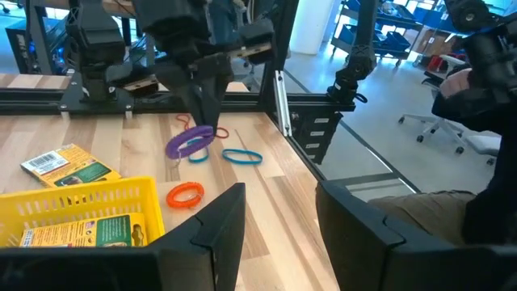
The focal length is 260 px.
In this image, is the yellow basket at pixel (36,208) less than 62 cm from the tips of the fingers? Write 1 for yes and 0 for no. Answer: 1
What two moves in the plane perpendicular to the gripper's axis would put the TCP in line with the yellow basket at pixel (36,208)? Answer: Left by 25.3 cm, then down by 10.2 cm
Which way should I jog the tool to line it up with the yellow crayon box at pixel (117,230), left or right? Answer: Left
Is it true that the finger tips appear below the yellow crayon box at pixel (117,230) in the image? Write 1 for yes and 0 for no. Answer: 0
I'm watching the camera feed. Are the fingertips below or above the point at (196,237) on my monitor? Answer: Above
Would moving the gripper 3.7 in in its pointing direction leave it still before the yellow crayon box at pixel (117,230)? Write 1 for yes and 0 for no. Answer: 1
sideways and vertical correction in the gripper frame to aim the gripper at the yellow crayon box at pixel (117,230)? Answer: Left by 17.0 cm, then down by 13.1 cm
